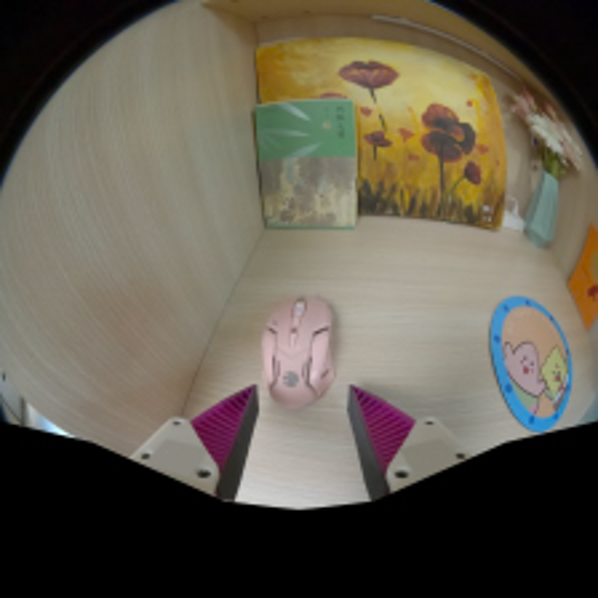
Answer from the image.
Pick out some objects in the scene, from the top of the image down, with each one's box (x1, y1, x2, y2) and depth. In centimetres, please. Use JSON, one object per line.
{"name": "green book", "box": [256, 99, 358, 230], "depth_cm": 34.5}
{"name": "pink computer mouse", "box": [262, 299, 334, 408], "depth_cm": 19.9}

